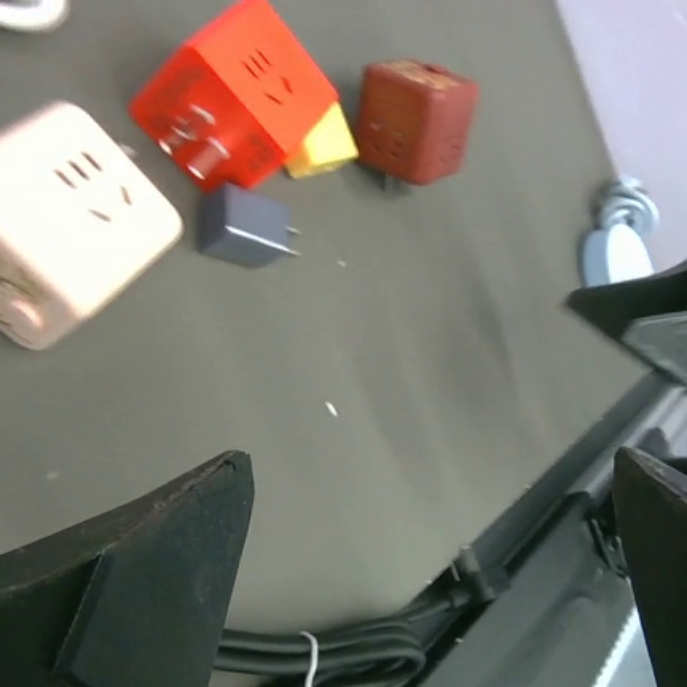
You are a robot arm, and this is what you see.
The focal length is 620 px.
the red plug seen at (238, 96) horizontal side vs hand ... Left.
fingertips to the red plug seen at (238, 96) along approach axis ... 7.0 inches.
